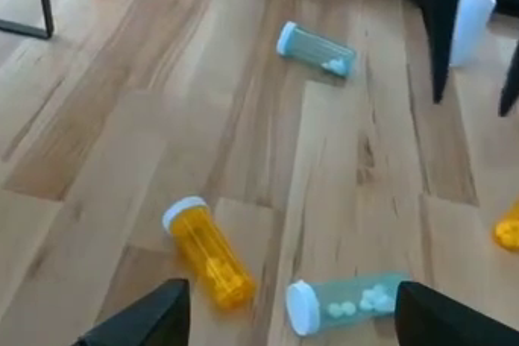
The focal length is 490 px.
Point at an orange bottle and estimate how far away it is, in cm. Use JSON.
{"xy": [191, 229], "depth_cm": 27.2}
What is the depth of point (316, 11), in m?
0.48
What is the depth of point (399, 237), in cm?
31.6
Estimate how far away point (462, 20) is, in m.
0.43
